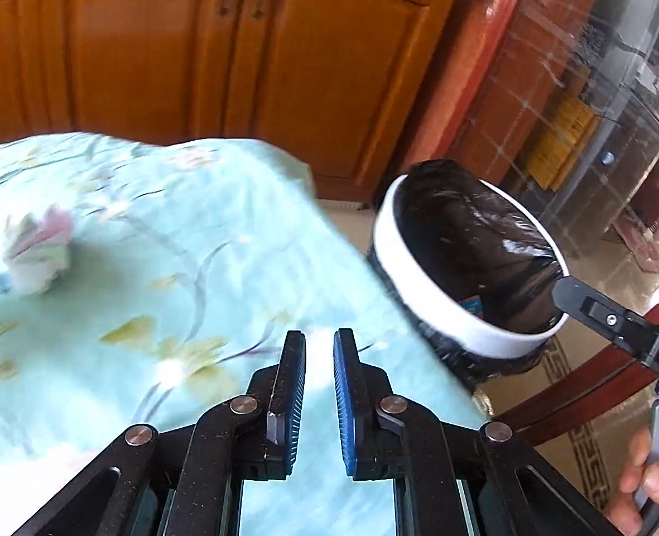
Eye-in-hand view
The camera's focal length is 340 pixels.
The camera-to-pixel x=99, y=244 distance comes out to 20.7 centimetres.
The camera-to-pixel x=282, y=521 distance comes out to 13.6 centimetres.
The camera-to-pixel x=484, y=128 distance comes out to 63.1 centimetres.
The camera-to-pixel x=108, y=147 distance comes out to 36.4 centimetres.
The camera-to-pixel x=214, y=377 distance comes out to 17.7 centimetres.
